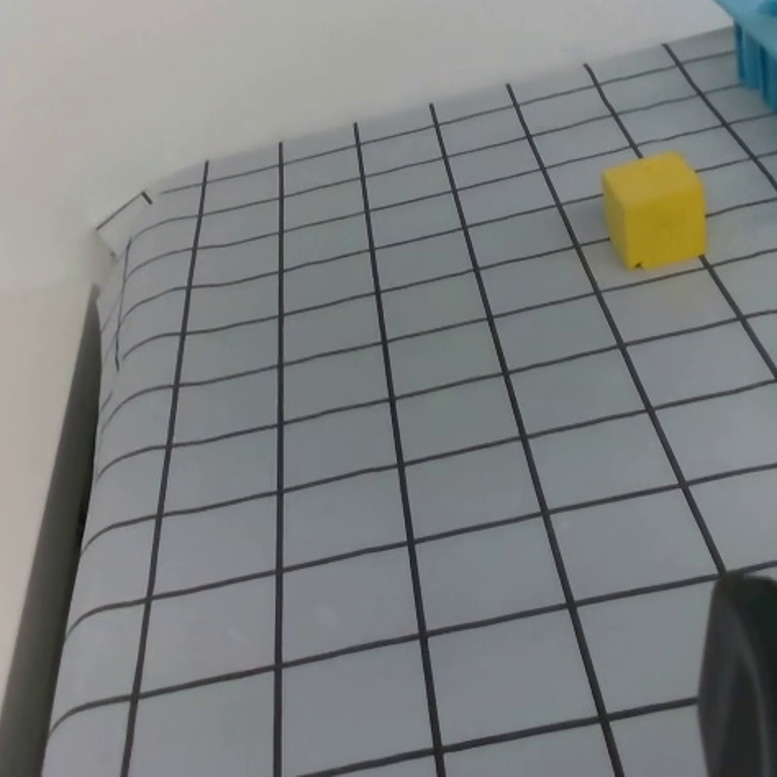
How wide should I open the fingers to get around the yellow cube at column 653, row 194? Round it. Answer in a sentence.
The physical width of the yellow cube at column 653, row 194 comes out to 5 centimeters.

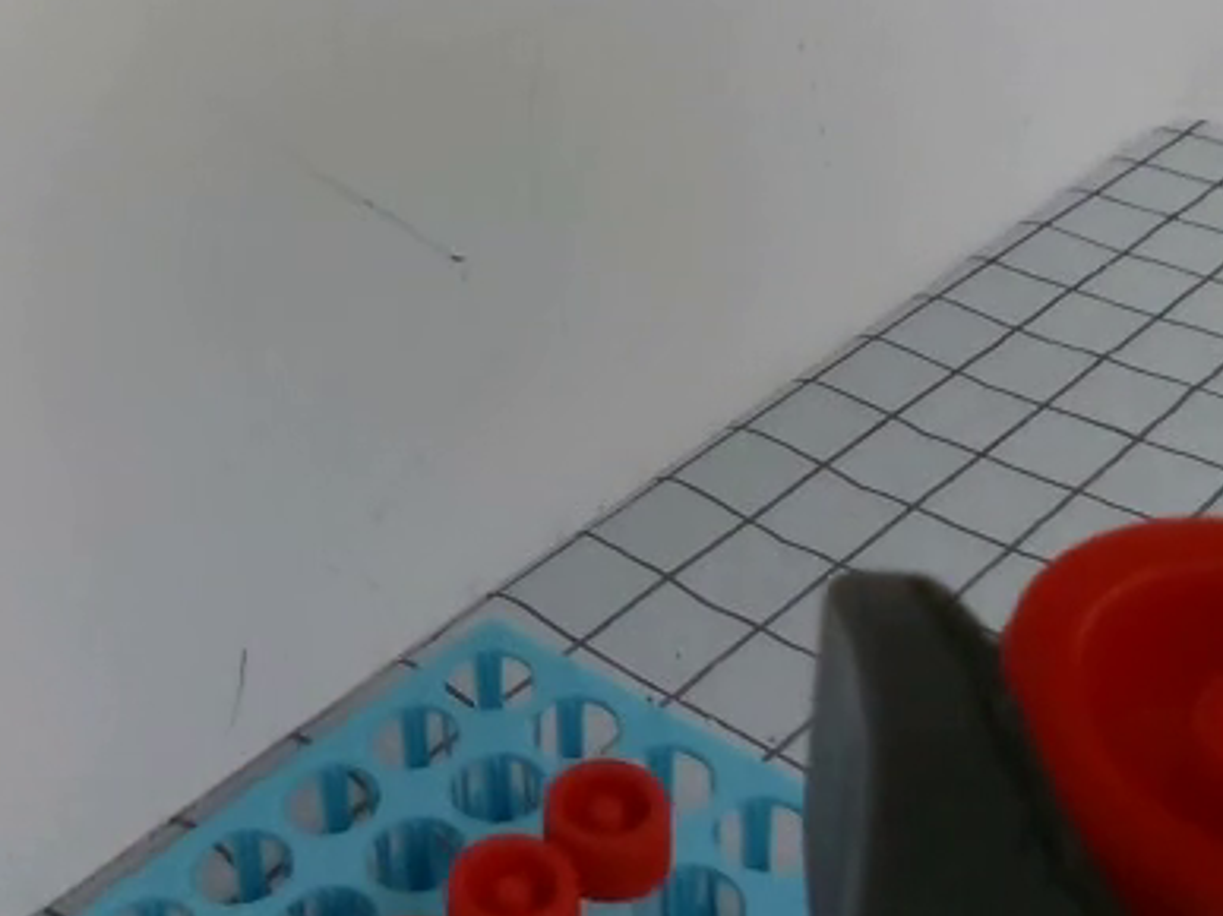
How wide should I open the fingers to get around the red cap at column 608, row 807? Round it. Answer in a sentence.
The physical width of the red cap at column 608, row 807 comes out to 3 centimeters.

